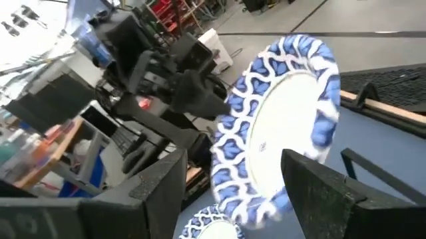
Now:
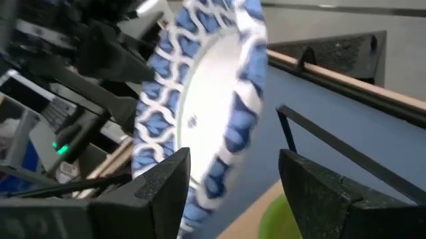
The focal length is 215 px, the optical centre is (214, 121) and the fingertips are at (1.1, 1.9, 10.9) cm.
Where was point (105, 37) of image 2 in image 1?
[194, 81]
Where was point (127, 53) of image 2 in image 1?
[209, 92]
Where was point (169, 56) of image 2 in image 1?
[243, 95]
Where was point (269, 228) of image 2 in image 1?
out of view
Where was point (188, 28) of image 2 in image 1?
[260, 72]
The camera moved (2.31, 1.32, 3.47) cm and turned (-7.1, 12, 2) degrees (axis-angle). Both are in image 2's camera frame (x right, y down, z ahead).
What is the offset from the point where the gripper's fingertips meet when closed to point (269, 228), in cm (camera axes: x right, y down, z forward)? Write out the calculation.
Same point in image 1: out of view, so can't triangulate
Estimated depth ≈ 25.5 cm
Right of the camera ≈ 6.7 cm
Down from the camera ≈ 12.9 cm
From the fingertips = (right, down, depth) - fingertips = (6.7, 12.9, 25.5) - (1.1, 1.9, 10.9) = (5.6, 11.0, 14.6) cm
Would closing now pinch that exact spot? no
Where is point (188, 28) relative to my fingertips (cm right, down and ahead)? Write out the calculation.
Same point in image 1: (260, 72)
Lens distortion: small
Corrected for the turn = (260, 72) rotated by (7.1, -12, -2) degrees = (213, 44)
Parallax in x = 213 - 188 = 25 px
Pixels from centre = 213 - 214 = -1 px
Depth = (focal length · move right - pixels from centre · move ahead) / parallax = (215 · 2.31 - (-1) · 3.47) / 25 = (496.65 - (-3.47)) / 25 = 500.12 / 25 = 20.0 cm
Right of the camera = (x - centre x) · depth / focal length = (188 - 214) · 20.0 / 215 = -2.4 cm
Down from the camera = (y - centre y) · depth / focal length = (28 - 121) · 20.0 / 215 = -8.7 cm
From the fingertips = (right, down, depth) - fingertips = (-2.4, -8.7, 20.0) - (1.1, 1.9, 10.9) = (-3.5, -10.6, 9.1) cm
Would closing now pinch that exact spot? no
